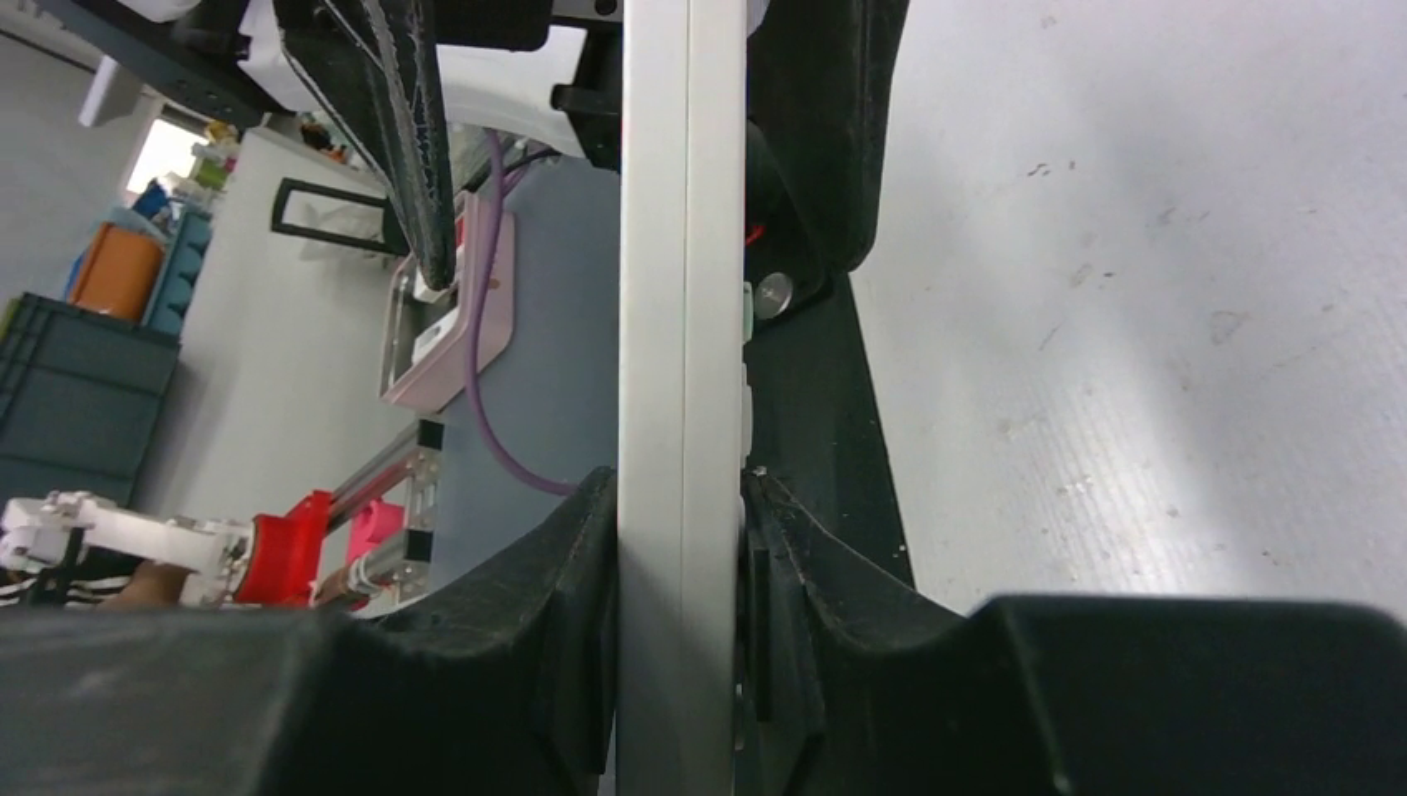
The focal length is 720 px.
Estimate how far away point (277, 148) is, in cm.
282.9
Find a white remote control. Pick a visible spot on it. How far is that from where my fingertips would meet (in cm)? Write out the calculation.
Where the fingertips would meet: at (683, 485), depth ≈ 14.9 cm
White remote control: at (677, 334), depth ≈ 11.0 cm
Forward = object depth - fingertip depth = 11.0 - 14.9 = -3.9 cm
Right of the fingertips ≈ 0.0 cm
Down from the fingertips ≈ -2.8 cm
Straight-line distance = √(forward² + right² + down²) = √((-3.9)² + 0.0² + (-2.8)²) = 4.8 cm
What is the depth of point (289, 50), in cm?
15.5
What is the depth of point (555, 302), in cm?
66.6
